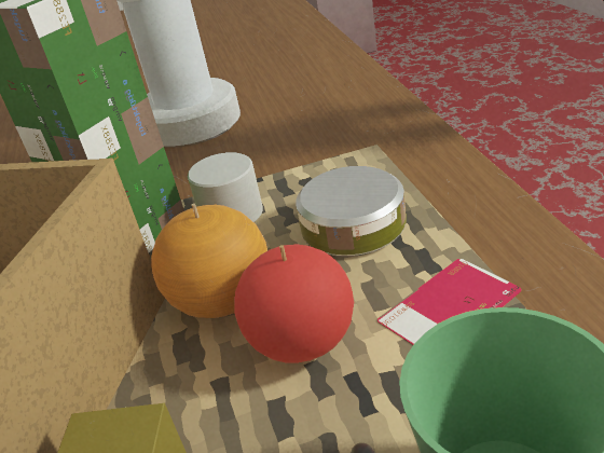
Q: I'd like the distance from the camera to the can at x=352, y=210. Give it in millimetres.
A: 468
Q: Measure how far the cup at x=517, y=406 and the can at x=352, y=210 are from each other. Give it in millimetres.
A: 198
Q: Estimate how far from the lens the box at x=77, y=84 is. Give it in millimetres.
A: 438
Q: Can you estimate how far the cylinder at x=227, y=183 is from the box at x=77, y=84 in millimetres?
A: 134
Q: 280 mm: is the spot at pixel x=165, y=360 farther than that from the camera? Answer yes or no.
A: Yes
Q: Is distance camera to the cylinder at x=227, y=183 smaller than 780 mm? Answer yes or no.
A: Yes
